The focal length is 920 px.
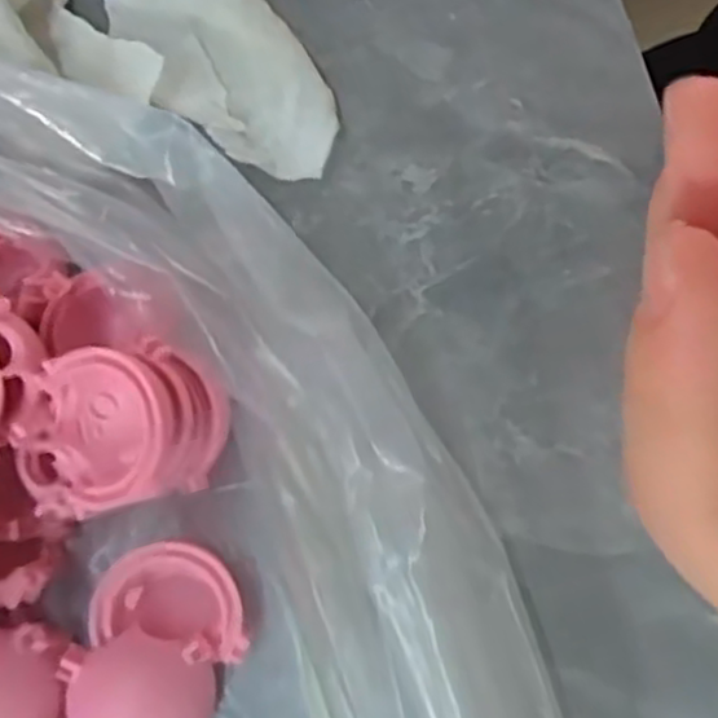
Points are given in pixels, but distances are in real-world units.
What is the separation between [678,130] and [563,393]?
0.11 m

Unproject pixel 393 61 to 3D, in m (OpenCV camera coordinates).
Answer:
(0.009, -0.079, 0.236)

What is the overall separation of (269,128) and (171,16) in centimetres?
4.3

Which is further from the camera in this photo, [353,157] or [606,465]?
[353,157]

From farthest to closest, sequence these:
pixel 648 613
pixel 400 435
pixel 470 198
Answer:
pixel 470 198 > pixel 648 613 > pixel 400 435

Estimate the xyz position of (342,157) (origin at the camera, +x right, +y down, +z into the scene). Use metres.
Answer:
(-0.004, -0.052, 0.232)

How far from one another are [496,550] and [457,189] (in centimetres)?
8.5

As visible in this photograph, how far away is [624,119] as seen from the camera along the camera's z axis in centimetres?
22.5

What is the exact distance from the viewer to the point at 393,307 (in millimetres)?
223

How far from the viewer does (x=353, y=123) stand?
0.766ft

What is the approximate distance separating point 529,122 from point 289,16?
7.3 cm

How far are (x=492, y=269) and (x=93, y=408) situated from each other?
0.10 metres

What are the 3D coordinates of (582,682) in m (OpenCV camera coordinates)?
(0.046, 0.065, 0.204)

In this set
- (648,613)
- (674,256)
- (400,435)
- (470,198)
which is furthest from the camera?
(470,198)

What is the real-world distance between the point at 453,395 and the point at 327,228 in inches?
2.01

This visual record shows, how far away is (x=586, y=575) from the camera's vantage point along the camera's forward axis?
20.7 cm

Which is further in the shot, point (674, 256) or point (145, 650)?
point (145, 650)

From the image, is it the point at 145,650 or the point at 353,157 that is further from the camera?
the point at 353,157

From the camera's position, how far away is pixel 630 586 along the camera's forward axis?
0.21 metres

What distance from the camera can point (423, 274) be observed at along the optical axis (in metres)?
0.22

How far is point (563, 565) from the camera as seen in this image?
0.679 ft

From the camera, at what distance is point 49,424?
194mm

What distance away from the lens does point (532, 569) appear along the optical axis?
20.7 cm
